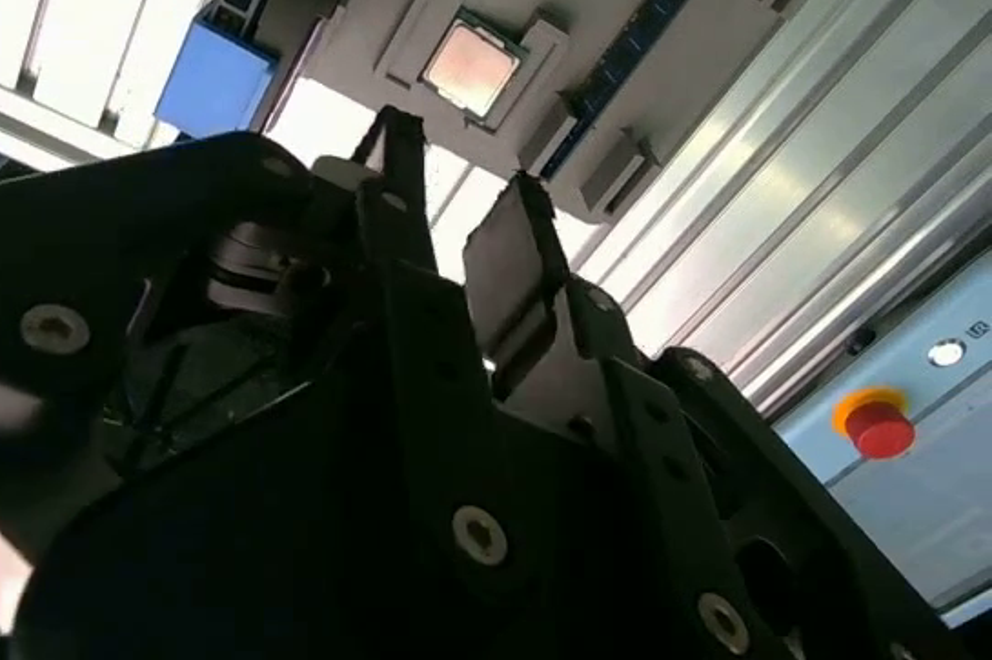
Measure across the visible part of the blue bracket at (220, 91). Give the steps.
Real size ≈ 2.0 cm
Opposite edges: (173, 68), (255, 108)
Apparent size = √((255 − 173)² + (108 − 68)²) = 91 px
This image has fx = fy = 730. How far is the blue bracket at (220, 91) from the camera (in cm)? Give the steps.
Distance = focal length × real size ÷ apparent size = 730 × 2.0 ÷ 91 = 16.0 cm
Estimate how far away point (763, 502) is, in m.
0.10
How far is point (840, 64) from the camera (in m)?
0.32
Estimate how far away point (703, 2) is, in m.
0.30
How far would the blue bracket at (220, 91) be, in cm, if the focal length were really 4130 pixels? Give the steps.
Distance = focal length × real size ÷ apparent size = 4130 × 2.0 ÷ 91 = 90.8 cm
